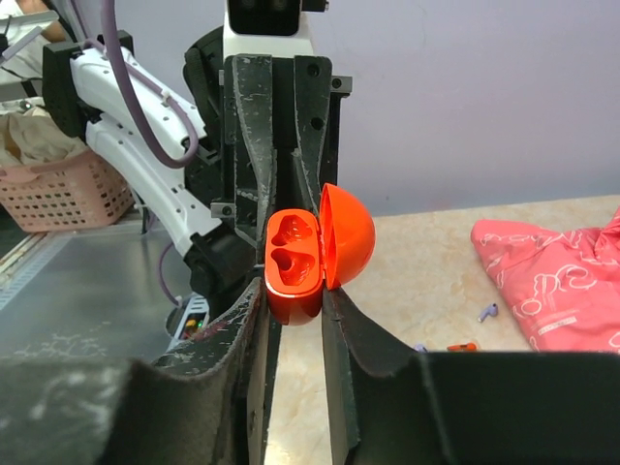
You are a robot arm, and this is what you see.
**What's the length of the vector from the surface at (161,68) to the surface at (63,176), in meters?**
Approx. 0.304 meters

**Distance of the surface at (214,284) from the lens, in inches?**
Approx. 18.4 inches

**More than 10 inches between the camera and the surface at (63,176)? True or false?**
True

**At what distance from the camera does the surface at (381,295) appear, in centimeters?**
Approx. 55.5 centimeters

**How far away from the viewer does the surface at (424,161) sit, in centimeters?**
Approx. 73.8 centimeters

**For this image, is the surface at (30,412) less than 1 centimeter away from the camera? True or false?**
False

